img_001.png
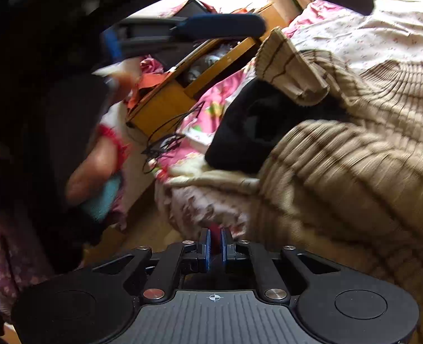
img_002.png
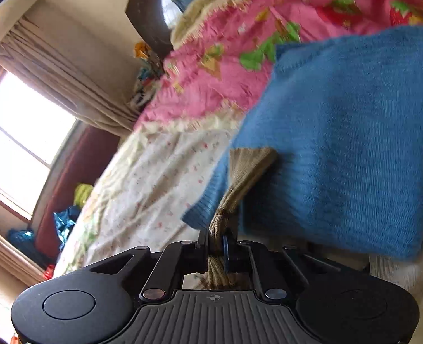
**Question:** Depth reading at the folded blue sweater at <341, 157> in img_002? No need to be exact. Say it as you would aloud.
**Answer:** eleven centimetres

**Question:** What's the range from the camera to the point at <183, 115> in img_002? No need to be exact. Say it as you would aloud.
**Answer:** fifty-one centimetres

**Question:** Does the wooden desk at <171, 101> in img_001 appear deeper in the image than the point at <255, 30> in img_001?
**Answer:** yes

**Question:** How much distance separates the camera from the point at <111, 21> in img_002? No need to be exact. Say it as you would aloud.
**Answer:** one hundred twenty-seven centimetres

